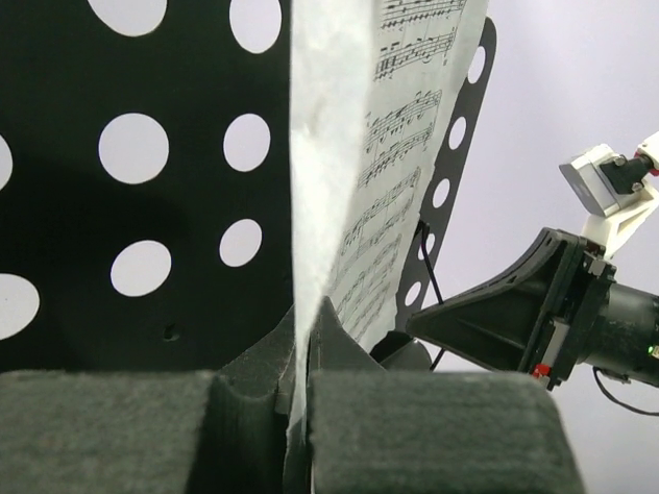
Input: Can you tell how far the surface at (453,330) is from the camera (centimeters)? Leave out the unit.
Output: 28.7
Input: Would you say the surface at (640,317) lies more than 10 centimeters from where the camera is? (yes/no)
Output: yes
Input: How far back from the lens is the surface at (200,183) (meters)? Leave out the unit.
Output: 0.147
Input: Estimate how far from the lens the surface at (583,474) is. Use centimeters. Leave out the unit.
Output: 70.4
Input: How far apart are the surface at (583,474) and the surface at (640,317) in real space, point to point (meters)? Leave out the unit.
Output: 0.641
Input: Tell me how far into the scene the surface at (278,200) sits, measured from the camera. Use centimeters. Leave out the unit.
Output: 17.7
